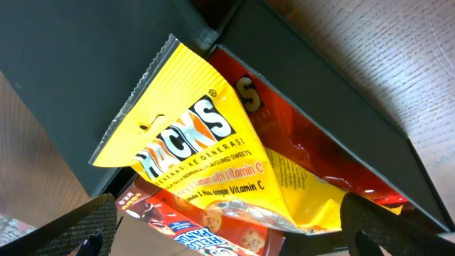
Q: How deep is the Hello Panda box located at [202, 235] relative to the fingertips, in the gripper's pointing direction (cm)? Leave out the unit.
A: 6
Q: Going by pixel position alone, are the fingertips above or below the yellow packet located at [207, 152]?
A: Below.
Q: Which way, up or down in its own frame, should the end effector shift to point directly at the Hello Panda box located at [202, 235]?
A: down
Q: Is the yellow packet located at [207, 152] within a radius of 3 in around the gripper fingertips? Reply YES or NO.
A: YES.
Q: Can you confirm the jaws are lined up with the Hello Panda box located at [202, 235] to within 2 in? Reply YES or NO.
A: NO.
